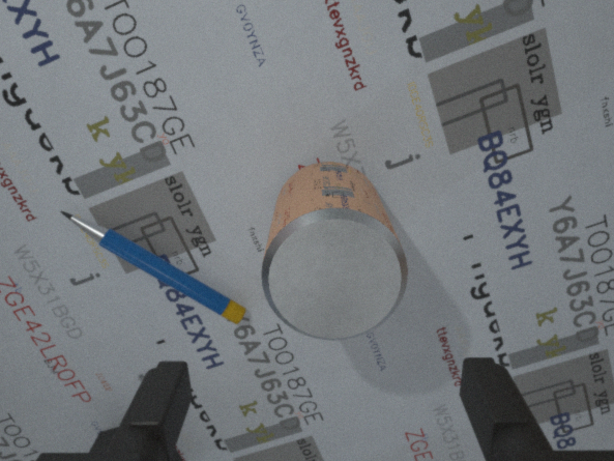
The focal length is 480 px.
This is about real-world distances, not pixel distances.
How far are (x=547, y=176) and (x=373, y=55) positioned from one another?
14.6cm

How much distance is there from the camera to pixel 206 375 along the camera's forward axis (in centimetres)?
39.3

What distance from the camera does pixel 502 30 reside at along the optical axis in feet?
0.986

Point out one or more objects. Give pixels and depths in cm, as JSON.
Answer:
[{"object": "can", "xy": [332, 255], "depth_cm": 23.5}, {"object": "marker", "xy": [161, 269], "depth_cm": 34.5}]

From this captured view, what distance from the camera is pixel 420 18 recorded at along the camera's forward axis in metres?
0.298

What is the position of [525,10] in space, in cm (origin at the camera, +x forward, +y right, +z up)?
(29.7, 13.3, 13.4)

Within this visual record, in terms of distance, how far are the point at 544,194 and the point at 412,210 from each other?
9.1cm

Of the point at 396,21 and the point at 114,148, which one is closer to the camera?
the point at 396,21

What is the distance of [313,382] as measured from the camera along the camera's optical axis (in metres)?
0.395

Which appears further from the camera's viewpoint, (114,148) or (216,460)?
(216,460)

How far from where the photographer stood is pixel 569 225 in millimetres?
345

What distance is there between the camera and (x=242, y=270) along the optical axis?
1.180ft

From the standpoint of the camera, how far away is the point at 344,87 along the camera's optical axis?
0.313 m

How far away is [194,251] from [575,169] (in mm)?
273

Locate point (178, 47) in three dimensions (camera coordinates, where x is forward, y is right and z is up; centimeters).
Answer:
(30.5, -8.1, 11.6)

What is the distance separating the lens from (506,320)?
1.224 ft

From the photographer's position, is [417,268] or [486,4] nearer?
[486,4]

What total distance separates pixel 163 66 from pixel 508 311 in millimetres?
304
